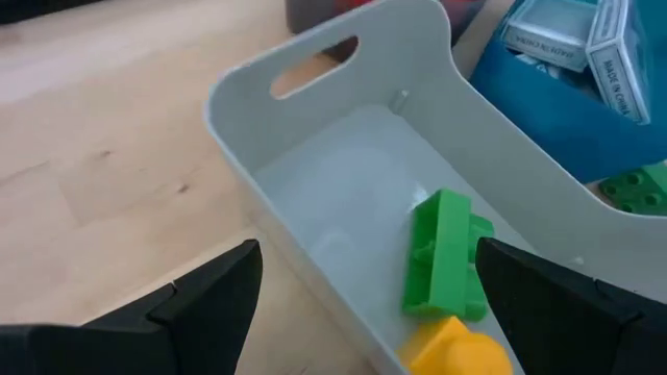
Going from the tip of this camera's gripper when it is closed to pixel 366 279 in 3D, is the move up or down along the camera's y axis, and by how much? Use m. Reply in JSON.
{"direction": "down", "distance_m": 0.031}

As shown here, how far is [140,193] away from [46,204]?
47mm

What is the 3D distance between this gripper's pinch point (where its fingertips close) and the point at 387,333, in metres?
0.092

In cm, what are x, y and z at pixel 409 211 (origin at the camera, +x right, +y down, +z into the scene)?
(4.6, 1.3, 21.3)

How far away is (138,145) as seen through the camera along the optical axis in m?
0.205

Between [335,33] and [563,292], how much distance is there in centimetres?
14.5

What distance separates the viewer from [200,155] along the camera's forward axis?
208 millimetres

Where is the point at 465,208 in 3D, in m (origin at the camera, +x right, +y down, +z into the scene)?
(0.071, 0.010, 0.184)

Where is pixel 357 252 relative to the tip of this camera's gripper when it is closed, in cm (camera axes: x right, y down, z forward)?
(0.3, 1.7, 8.7)

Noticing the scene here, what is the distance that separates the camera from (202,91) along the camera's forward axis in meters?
0.229

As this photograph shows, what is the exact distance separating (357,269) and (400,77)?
0.424ft

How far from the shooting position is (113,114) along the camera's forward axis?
0.692 ft

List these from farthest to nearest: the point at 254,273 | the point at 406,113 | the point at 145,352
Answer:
the point at 406,113 > the point at 254,273 > the point at 145,352

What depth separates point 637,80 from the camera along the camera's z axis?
0.218 m

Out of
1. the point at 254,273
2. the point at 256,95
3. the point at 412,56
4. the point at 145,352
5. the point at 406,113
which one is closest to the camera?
the point at 145,352

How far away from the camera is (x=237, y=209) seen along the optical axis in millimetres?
198

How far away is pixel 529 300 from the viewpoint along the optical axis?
8.1cm

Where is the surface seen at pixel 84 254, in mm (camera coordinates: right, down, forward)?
(-132, 34, 175)

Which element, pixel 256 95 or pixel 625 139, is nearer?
pixel 256 95

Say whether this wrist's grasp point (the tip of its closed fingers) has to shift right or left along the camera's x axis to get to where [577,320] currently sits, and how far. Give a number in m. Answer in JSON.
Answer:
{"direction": "right", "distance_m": 0.038}

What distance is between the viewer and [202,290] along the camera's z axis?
7.1 cm

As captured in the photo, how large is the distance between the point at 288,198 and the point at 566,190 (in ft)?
0.503

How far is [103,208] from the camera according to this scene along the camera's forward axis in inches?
7.32

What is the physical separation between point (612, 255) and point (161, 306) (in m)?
0.210

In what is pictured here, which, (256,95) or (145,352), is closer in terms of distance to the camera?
(145,352)

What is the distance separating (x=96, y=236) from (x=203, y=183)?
0.061 meters

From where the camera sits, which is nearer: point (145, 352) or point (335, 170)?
point (145, 352)
